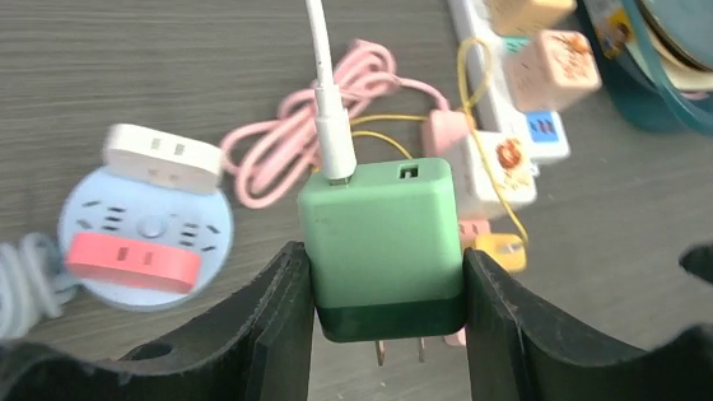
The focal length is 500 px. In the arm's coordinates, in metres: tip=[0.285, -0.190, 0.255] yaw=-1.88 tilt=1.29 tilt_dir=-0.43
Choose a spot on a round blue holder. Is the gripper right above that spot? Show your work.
Round blue holder: pixel (110, 205)
Spot straight below the gripper: (389, 257)
Offset right in the image ≈ -0.104 m
Offset up in the image ≈ 0.074 m
Image right, in the arm's axes = (cos(yaw), sin(yaw)) = (cos(-1.88), sin(-1.88)) = (-0.304, -0.953)
Image up, in the arm's axes = (-sin(yaw), cos(yaw)) = (0.953, -0.304)
Move = offset right · image right + offset up · image up = -0.104 · (-0.304, -0.953) + 0.074 · (0.953, -0.304) = (0.102, 0.077) m
Goal = tip + move = (0.285, -0.190) + (0.102, 0.077) = (0.387, -0.113) m
Length of the move = √(0.102² + 0.077²) = 0.128 m
Lined up (within 0.02 m)? 0.128 ≥ 0.02, so no
